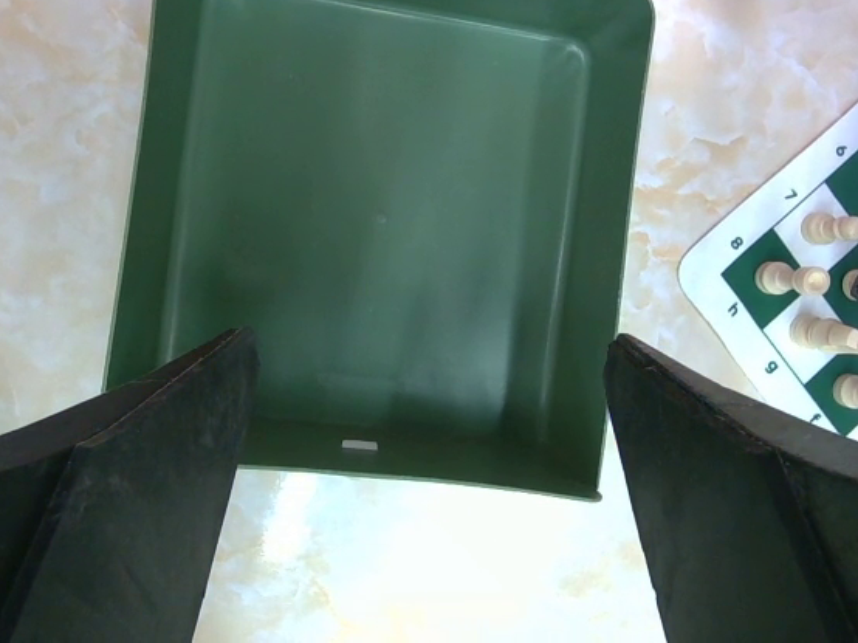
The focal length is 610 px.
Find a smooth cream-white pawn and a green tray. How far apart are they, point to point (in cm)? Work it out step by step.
Smooth cream-white pawn: at (812, 332), depth ≈ 29.6 cm
Green tray: at (389, 132), depth ≈ 27.7 cm
Difference in the image plane ≈ 22.8 cm
Depth difference = 29.6 - 27.7 = 1.9 cm
Distance = sqrt(difference in the image plane^2 + depth difference^2) = sqrt(22.8^2 + 1.9^2) = 22.9 cm
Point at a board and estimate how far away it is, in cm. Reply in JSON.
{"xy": [854, 171], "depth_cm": 30.6}
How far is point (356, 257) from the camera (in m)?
0.276
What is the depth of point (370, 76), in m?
0.275
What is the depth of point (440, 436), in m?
0.280
